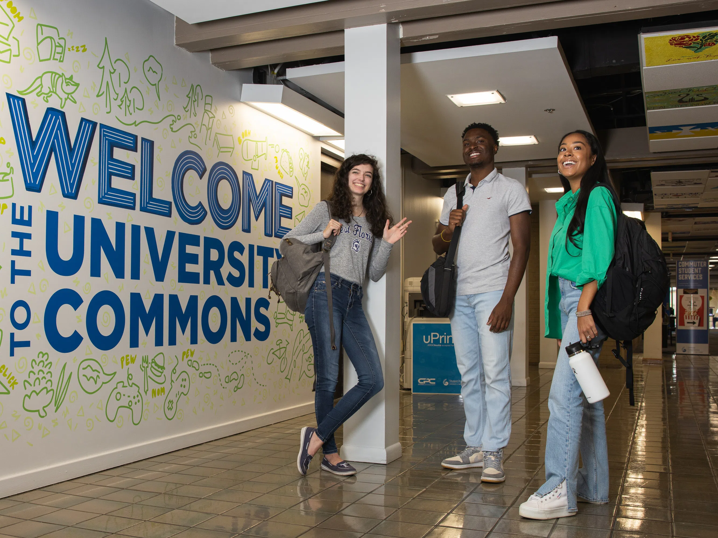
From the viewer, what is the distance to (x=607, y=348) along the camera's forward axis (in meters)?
10.9

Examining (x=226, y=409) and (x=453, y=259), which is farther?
(x=226, y=409)

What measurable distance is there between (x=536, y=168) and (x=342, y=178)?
5034 millimetres

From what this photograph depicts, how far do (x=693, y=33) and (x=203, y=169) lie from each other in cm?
330

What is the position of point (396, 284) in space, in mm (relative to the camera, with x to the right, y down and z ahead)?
(226, 93, 3906)

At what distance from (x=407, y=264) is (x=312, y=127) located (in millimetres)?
3372

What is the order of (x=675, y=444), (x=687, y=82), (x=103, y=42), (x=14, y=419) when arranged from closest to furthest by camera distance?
(x=14, y=419), (x=103, y=42), (x=675, y=444), (x=687, y=82)

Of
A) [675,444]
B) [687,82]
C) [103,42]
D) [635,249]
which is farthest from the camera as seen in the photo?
[687,82]

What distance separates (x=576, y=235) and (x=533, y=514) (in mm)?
1129

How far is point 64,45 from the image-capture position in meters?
3.33

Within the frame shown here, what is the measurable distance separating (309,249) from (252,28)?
167cm

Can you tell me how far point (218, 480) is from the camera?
3.24 m

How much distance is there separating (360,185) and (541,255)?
7.13 meters

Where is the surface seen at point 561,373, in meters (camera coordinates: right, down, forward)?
(0.80, 0.41, 2.57)

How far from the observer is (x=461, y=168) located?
8.23 m

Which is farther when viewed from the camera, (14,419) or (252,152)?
(252,152)

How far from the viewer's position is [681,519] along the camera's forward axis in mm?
2640

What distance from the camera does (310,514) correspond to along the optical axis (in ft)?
8.72

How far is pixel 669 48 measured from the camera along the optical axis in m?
4.42

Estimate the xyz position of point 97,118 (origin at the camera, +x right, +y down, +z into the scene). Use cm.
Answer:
(-142, -82, 350)

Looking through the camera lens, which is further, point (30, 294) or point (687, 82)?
point (687, 82)

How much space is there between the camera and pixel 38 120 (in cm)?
314

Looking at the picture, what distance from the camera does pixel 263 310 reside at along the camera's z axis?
502 centimetres
